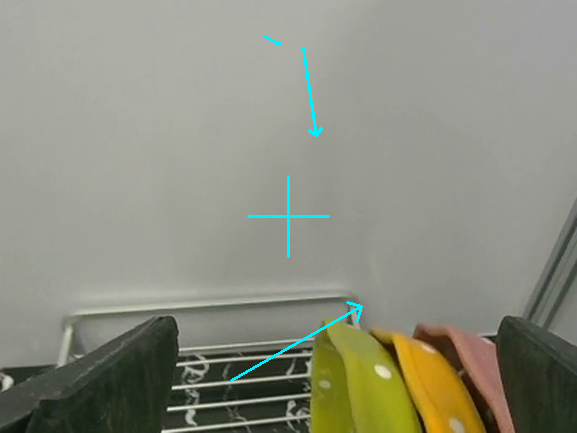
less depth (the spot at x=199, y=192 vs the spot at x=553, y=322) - the spot at x=199, y=192
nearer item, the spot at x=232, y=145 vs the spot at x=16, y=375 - the spot at x=232, y=145
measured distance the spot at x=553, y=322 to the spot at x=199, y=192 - 427 millimetres
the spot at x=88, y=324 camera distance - 593 millimetres
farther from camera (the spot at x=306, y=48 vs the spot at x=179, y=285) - the spot at x=179, y=285
